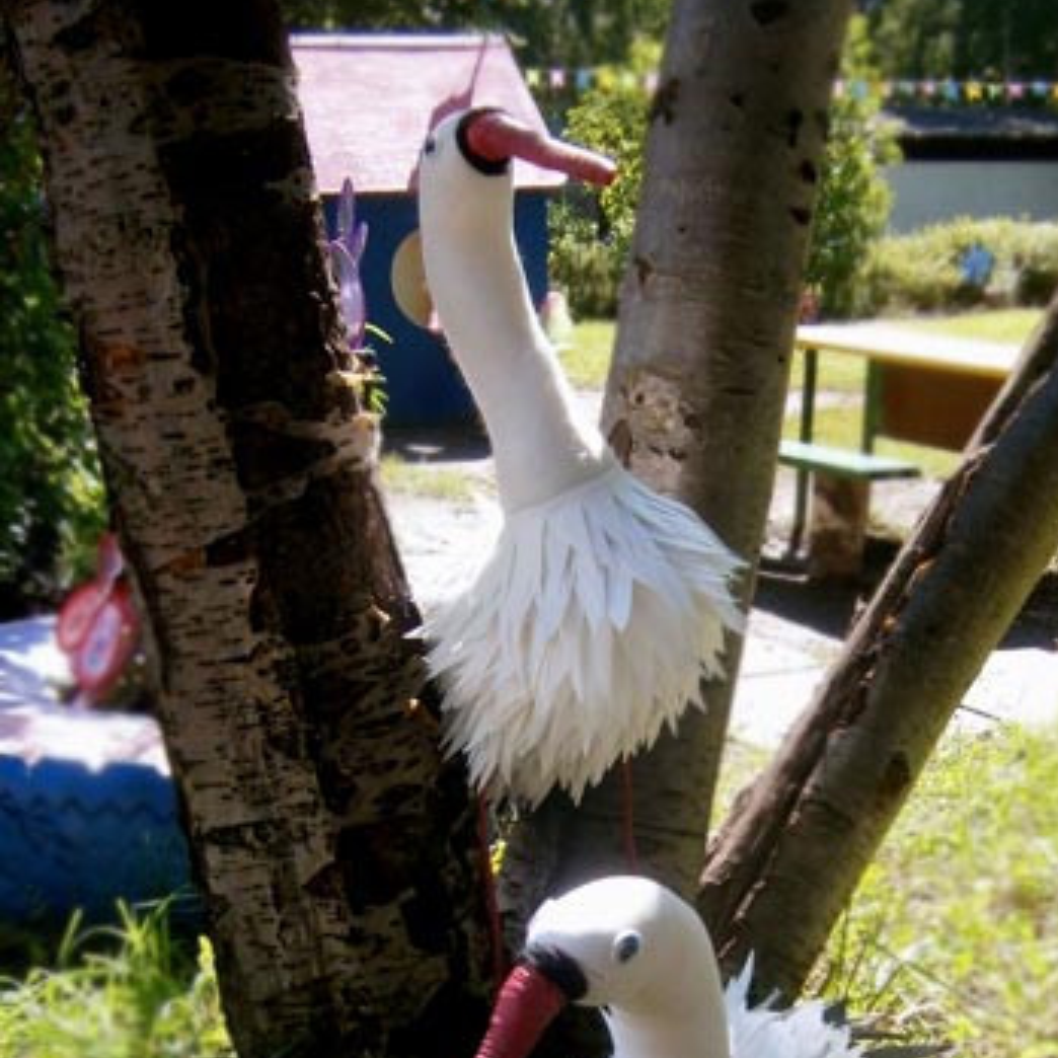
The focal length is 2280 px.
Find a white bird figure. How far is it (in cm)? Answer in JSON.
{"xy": [567, 515], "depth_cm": 196.4}
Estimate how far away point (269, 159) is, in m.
1.878
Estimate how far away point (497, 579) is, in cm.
198.6
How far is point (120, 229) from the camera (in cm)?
185.2
